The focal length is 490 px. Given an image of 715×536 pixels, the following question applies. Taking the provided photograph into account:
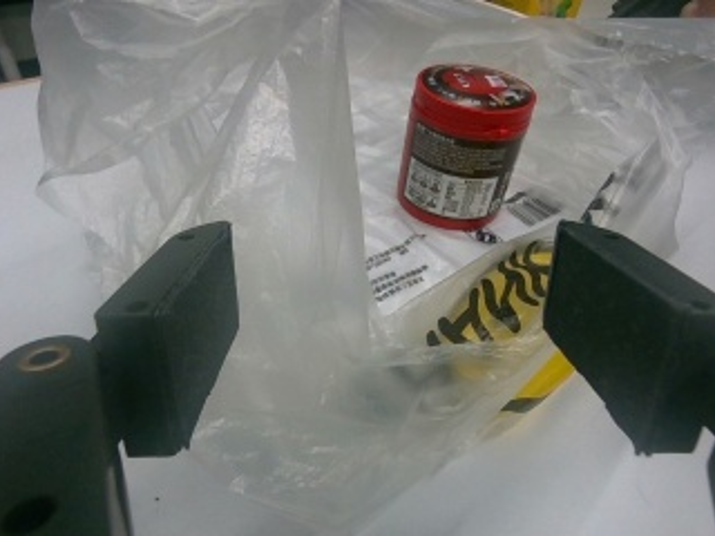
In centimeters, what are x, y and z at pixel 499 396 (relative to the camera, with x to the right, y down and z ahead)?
(4.9, 4.4, 16.6)

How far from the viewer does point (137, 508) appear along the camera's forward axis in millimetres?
159

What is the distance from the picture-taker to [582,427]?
197mm

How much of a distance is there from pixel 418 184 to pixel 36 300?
199mm

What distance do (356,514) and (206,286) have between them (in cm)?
11.2

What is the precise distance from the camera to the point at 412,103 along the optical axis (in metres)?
0.255

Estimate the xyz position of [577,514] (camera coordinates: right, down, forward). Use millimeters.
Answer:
(78, 87, 170)

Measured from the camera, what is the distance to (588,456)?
0.616 feet

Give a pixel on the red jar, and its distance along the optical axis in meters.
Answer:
(465, 144), 0.244 meters

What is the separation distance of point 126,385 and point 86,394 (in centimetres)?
1.1

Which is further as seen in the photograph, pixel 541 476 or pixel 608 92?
pixel 608 92

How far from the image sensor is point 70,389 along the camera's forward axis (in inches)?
2.53

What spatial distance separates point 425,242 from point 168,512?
17.9 cm

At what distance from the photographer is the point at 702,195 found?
351mm

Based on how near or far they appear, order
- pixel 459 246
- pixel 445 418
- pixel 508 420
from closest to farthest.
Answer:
pixel 445 418 → pixel 508 420 → pixel 459 246

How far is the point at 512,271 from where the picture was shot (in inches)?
7.98

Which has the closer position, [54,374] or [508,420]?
[54,374]

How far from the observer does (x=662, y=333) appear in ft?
0.250
